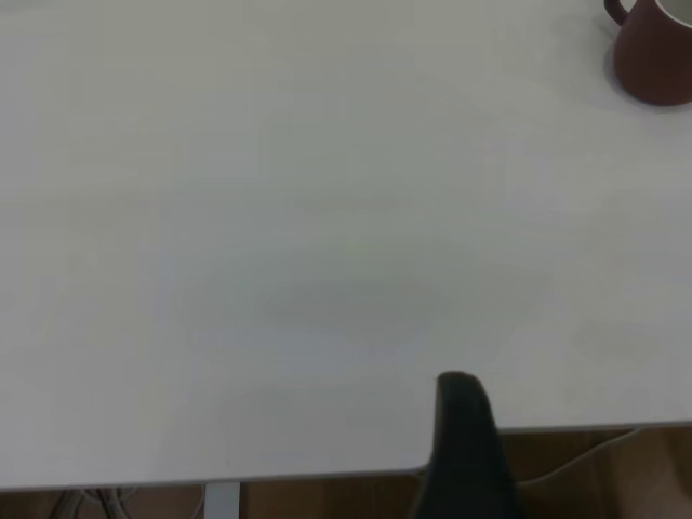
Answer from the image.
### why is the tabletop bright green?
it's not green, it's white

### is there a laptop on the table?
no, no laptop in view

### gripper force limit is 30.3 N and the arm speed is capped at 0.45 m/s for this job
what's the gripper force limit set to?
the gripper force limit is 30.3 N.

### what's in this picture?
it's a view down onto a mostly bare white tabletop with a dark reddish-brown mug near the top right corner, a dark blurry shape at the bottom, and some cables below the table edge.

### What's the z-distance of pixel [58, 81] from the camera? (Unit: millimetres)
579mm

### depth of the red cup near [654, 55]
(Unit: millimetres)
532mm

